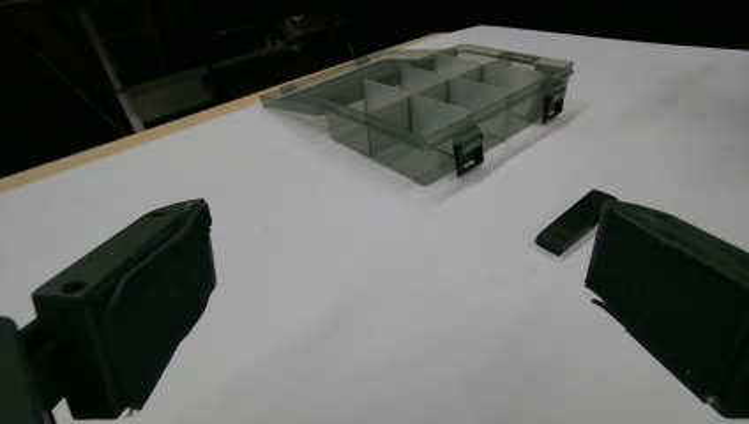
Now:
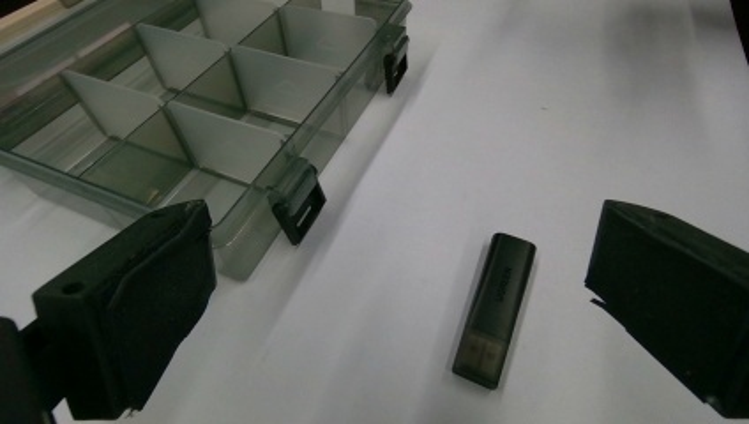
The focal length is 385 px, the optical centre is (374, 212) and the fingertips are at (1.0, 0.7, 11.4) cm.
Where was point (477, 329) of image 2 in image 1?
[558, 224]
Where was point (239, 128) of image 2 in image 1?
[446, 107]
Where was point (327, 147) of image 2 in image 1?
[491, 141]
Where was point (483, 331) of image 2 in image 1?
[562, 223]
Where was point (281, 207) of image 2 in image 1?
[459, 146]
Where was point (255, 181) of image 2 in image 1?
[448, 126]
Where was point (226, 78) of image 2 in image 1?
[442, 95]
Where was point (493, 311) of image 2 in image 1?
[572, 217]
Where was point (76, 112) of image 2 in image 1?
[359, 102]
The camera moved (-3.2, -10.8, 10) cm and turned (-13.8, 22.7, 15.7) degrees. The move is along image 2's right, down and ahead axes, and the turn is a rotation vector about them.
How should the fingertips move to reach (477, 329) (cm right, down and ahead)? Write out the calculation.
In image 1: (558, 224)
Lens distortion: small
With the camera's turn undone = (558, 224) rotated by (13.8, -22.7, -15.7) degrees = (382, 106)
Disparity in y = 106 - 329 = -223 px
Pixels from centre = 106 - 212 = -106 px
Depth = (focal length * move down - pixels from centre * move ahead) / disparity = (385 * (-10.8) - (-106) * 10) / (-223) = (-4158 - (-1060)) / (-223) = -3098 / (-223) = 13.9 cm
Right of the camera = (x - centre x) * depth / focal length = (477 - 374) * 13.9 / 385 = 3.7 cm
Down from the camera = (y - centre y) * depth / focal length = (329 - 212) * 13.9 / 385 = 4.2 cm
From the fingertips = (right, down, depth) - fingertips = (3.7, 4.2, 13.9) - (1.0, 0.7, 11.4) = (2.7, 3.5, 2.5) cm
Between the fingers? no
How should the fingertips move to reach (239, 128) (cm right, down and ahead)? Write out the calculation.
In image 1: (446, 107)
Lens distortion: small
With the camera's turn undone = (446, 107) rotated by (13.8, -22.7, -15.7) degrees = (242, -1)
Disparity in y = -1 - 128 = -129 px
Pixels from centre = -1 - 212 = -213 px
Depth = (focal length * move down - pixels from centre * move ahead) / disparity = (385 * (-10.8) - (-213) * 10) / (-129) = (-4158 - (-2130)) / (-129) = -2028 / (-129) = 15.7 cm
Right of the camera = (x - centre x) * depth / focal length = (239 - 374) * 15.7 / 385 = -5.5 cm
Down from the camera = (y - centre y) * depth / focal length = (128 - 212) * 15.7 / 385 = -3.4 cm
From the fingertips = (right, down, depth) - fingertips = (-5.5, -3.4, 15.7) - (1.0, 0.7, 11.4) = (-6.5, -4.1, 4.3) cm
Between the fingers? no
